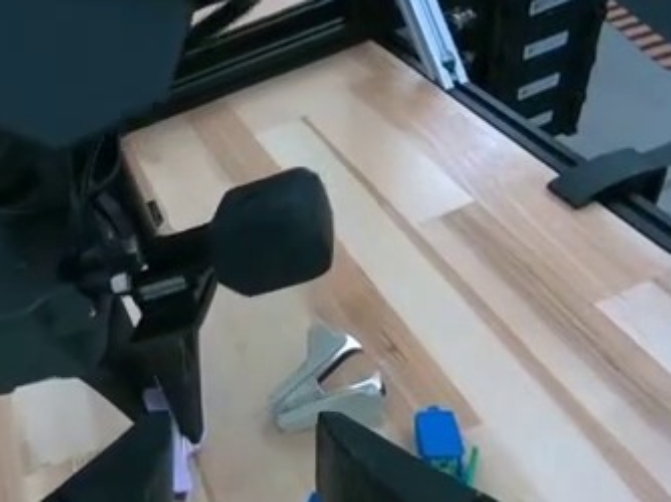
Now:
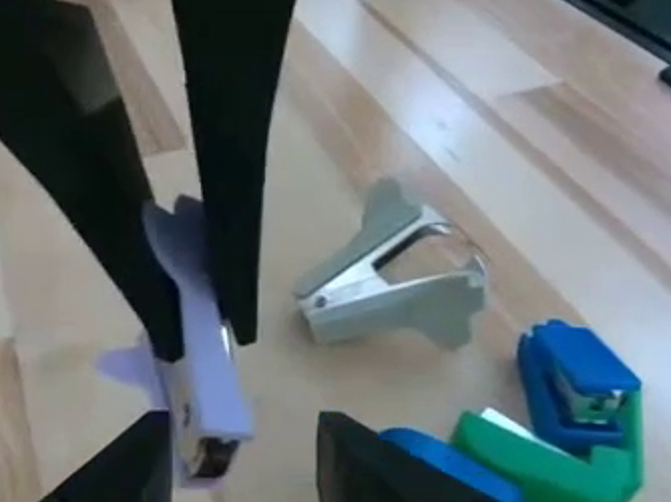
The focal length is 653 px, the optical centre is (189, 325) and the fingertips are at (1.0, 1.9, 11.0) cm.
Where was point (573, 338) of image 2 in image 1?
[438, 420]
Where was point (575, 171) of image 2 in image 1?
[472, 279]
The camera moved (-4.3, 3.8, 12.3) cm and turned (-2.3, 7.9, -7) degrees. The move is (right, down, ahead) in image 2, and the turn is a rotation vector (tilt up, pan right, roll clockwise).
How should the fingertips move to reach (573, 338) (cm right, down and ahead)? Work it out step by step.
Same point in image 1: (438, 420)
Lens distortion: small
With the camera's turn undone = (438, 420) rotated by (2.3, -7.9, 7) degrees = (328, 413)
Parallax in x = 328 - 573 = -245 px
Pixels from centre = 328 - 189 = 139 px
Depth = (focal length * move right - pixels from centre * move ahead) / parallax = (653 * (-4.3) - 139 * 12.3) / (-245) = (-2807.9 - 1709.7) / (-245) = -4517.6 / (-245) = 18.4 cm
Right of the camera = (x - centre x) * depth / focal length = (573 - 189) * 18.4 / 653 = 10.8 cm
Down from the camera = (y - centre y) * depth / focal length = (338 - 325) * 18.4 / 653 = 0.4 cm
Offset = (right, down, depth) - fingertips = (10.8, 0.4, 18.4) - (1.0, 1.9, 11.0) = (9.8, -1.5, 7.4) cm
Would closing now pinch that exact spot? no
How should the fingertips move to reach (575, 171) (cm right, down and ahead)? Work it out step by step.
Same point in image 1: (472, 279)
Lens distortion: small
With the camera's turn undone = (472, 279) rotated by (2.3, -7.9, 7) degrees = (376, 283)
Parallax in x = 376 - 575 = -199 px
Pixels from centre = 376 - 189 = 187 px
Depth = (focal length * move right - pixels from centre * move ahead) / parallax = (653 * (-4.3) - 187 * 12.3) / (-199) = (-2807.9 - 2300.1) / (-199) = -5108 / (-199) = 25.7 cm
Right of the camera ≈ 15.4 cm
Down from the camera ≈ -6.1 cm
Offset = (right, down, depth) - fingertips = (15.4, -6.1, 25.7) - (1.0, 1.9, 11.0) = (14.4, -8.0, 14.7) cm
Would closing now pinch that exact spot? no
